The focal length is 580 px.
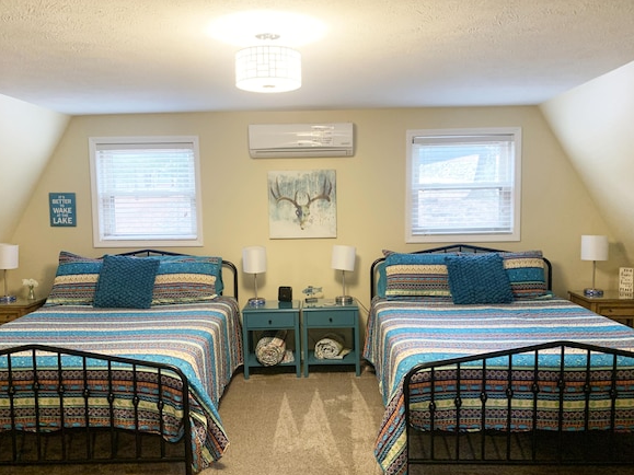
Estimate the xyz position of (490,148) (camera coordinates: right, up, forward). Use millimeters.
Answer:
(1482, 764, 4972)

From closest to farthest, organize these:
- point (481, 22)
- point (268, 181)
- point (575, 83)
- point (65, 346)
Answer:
1. point (481, 22)
2. point (65, 346)
3. point (575, 83)
4. point (268, 181)

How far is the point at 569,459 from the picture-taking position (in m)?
3.02

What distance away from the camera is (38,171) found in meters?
4.83

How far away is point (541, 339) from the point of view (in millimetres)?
3239

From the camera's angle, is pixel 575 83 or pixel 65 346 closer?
pixel 65 346

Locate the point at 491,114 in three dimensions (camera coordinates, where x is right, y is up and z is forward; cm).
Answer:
(147, 104, 489)

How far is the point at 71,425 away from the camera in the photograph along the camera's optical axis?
2.80 metres

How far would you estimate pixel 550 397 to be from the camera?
276 cm

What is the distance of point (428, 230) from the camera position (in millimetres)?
5013

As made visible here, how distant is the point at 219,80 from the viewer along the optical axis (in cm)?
363

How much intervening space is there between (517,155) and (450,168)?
56 cm

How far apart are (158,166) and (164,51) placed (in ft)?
7.21

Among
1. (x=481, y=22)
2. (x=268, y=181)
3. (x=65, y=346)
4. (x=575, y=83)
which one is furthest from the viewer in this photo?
(x=268, y=181)

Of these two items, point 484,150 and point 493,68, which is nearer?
point 493,68

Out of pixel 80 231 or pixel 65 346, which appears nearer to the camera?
pixel 65 346

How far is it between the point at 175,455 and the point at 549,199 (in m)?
3.62

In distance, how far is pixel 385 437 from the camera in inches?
108

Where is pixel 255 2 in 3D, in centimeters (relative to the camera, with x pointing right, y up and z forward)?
(-23, 89, 220)

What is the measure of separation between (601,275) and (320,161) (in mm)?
2589

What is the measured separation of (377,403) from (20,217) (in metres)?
3.41

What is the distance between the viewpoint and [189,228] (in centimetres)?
503

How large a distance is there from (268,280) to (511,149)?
2.36 metres
